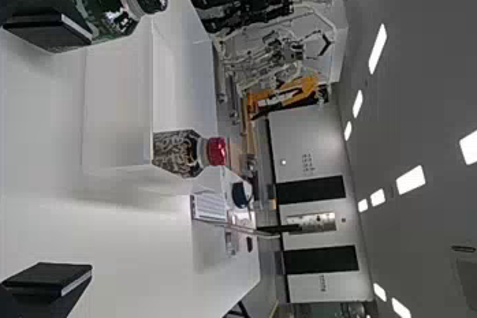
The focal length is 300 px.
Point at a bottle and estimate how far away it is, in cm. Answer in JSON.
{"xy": [187, 152], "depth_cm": 37.2}
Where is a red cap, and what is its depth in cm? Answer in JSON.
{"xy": [215, 143], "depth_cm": 37.9}
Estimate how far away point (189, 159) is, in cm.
37.3
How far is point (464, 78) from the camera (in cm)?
301.0
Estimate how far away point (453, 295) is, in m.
3.615
